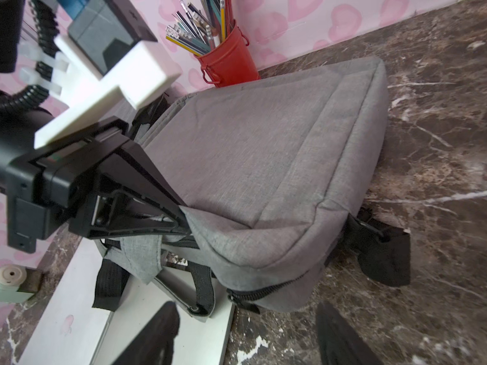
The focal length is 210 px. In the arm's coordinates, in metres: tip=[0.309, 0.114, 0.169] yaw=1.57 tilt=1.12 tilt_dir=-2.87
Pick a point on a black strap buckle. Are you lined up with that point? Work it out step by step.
Black strap buckle: at (381, 250)
Going straight down, the gripper lands at: (323, 330)
Gap right in the image ~ 0.065 m
Gap up in the image ~ 0.042 m
Image right, in the arm's axes = (cos(yaw), sin(yaw)) = (cos(1.57), sin(1.57)) = (0.001, 1.000)
Image up, in the arm's axes = (-sin(yaw), cos(yaw)) = (-1.000, 0.001)
Move = gap right * image right + gap up * image up = 0.065 * (0.001, 1.000) + 0.042 * (-1.000, 0.001) = (-0.042, 0.065) m
Target = tip + move = (0.309, 0.114) + (-0.042, 0.065) = (0.267, 0.179) m
Length of the move = sqrt((-0.042)**2 + 0.065**2) = 0.077 m
Lined up (within 0.02 m)? 0.077 >= 0.02, so no
